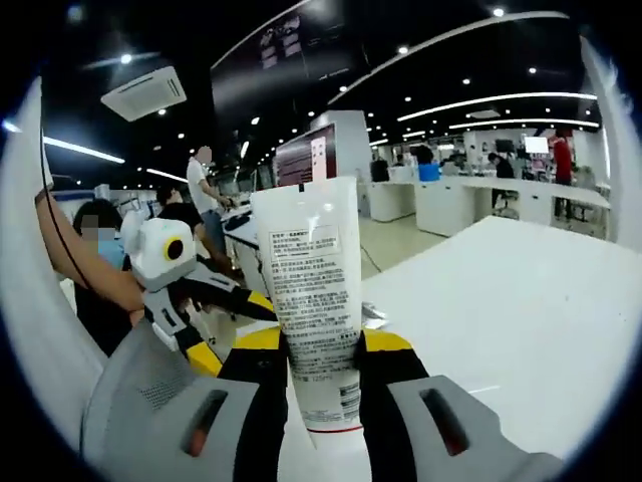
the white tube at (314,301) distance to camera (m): 0.091
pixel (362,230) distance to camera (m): 3.632
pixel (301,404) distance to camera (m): 0.100
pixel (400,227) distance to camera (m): 3.417
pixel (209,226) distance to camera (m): 2.105
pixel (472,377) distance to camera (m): 0.194
